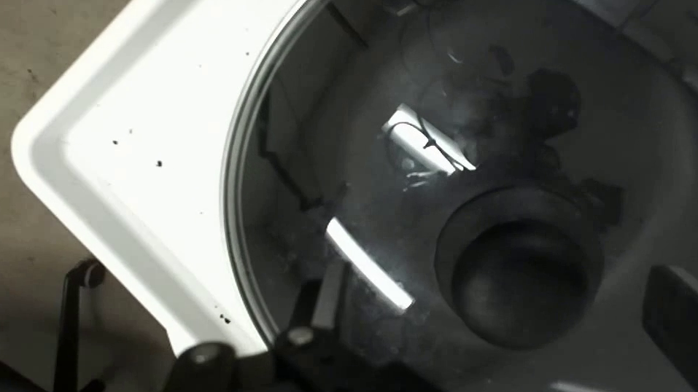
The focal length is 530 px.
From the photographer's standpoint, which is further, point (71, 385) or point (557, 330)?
point (71, 385)

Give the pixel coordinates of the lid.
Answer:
(664, 126)

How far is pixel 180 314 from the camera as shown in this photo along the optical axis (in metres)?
0.388

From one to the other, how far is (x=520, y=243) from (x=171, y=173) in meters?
0.269

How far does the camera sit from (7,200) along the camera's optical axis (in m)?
1.468

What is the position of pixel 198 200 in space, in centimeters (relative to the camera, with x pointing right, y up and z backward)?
(-10.0, -0.4, -37.1)

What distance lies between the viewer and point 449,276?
0.565 ft

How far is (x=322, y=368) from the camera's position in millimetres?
106

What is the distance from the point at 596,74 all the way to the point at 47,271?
1.572 metres

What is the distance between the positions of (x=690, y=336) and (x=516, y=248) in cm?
5.3

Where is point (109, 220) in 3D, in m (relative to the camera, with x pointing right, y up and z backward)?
(-0.162, -0.017, -0.381)

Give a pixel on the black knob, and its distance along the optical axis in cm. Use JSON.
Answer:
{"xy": [522, 282], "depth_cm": 16.1}

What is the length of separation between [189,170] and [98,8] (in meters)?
1.074

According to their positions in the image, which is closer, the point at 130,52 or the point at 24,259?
the point at 130,52

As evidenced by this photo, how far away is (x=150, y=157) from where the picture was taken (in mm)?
369

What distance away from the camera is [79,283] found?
4.613ft

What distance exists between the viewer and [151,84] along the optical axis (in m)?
0.353

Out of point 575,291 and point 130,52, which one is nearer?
point 575,291

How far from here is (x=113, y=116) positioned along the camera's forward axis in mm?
366
